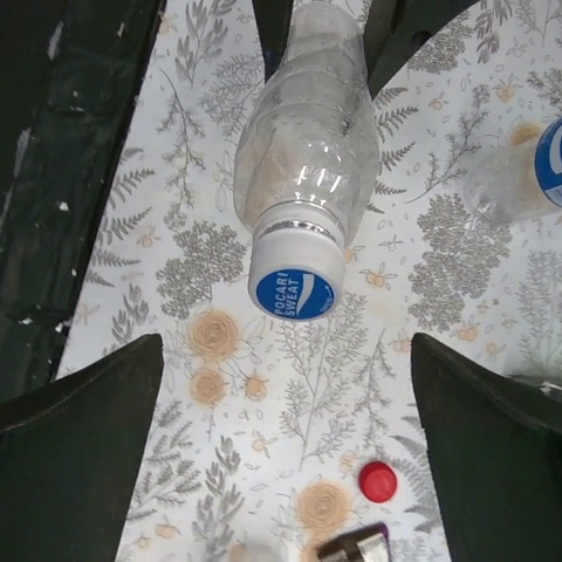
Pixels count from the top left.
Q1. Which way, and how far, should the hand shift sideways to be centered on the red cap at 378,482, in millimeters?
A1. From here, 75 mm to the right.

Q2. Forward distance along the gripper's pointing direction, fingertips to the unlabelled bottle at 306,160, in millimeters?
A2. Roughly 54 mm ahead of the tips.

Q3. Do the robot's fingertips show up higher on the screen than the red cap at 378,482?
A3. Yes.

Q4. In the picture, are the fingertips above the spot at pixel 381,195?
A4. No.

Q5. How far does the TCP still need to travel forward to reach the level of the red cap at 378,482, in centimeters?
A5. I'd say 3.9 cm.

